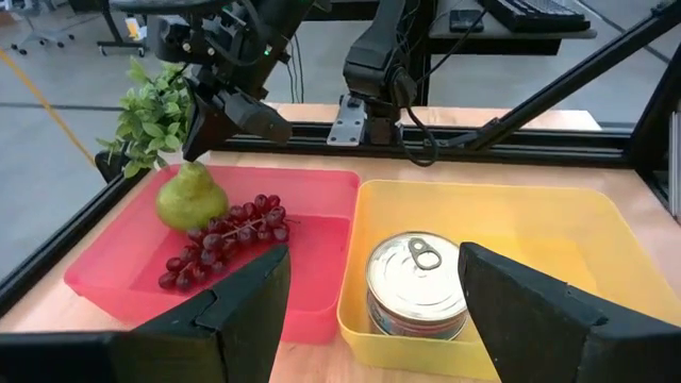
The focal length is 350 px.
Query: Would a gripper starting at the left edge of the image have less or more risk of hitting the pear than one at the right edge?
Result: More.
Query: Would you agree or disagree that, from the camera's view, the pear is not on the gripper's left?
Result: Disagree.
